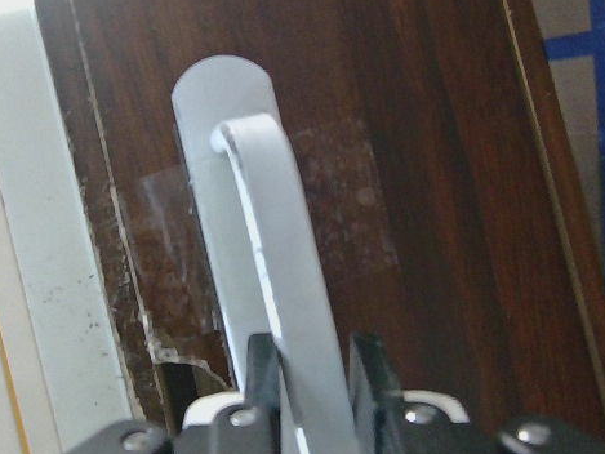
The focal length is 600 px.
<question>Work out how far the surface at <173, 326> is from the camera's viewpoint. Answer in centimetres. No need to be exact. Number only.</question>
<answer>18</answer>
<question>depth of the surface at <583, 165>
Answer in centimetres. No need to be exact. Number only.</question>
<answer>26</answer>
<question>Does the surface at <528, 266> fall at a range of less than 40 cm from the camera? Answer yes or no.</question>
<answer>yes</answer>
<question>I want to know how far the surface at <45, 275> is from the camera. Answer in centimetres. No need to be exact. Number only.</question>
<answer>22</answer>
<question>closer one? the surface at <50, 143> / the surface at <257, 132></question>
<answer>surface at <257, 132></answer>
<question>Let me know the depth of the surface at <290, 253>. Answer in centimetres. No need to be exact. Number only.</question>
<answer>15</answer>
<question>Estimate the distance that separates the surface at <257, 132> and the surface at <290, 253>. Answer in centimetres. No need to be exact. Number only.</question>
<answer>3</answer>
<question>In three-dimensional space, how far apart are the surface at <50, 143> and the surface at <173, 326>? Answer in centimetres. No need to be exact. Number only.</question>
<answer>9</answer>
